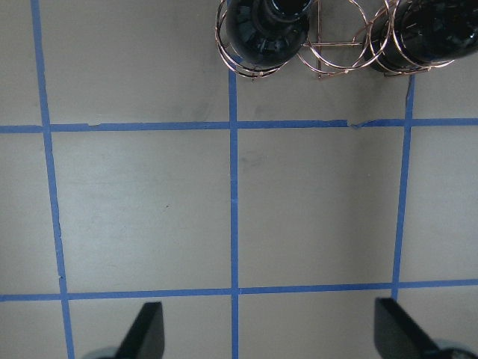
For the bottle at x=267, y=30, what's the left/right correction for the gripper, in cm?
Answer:
right by 0.8 cm
From the tips of the fingers, how far forward along the approach axis is the bottle at x=267, y=30?
a. 11.6 cm
b. 6.1 cm
Answer:
a
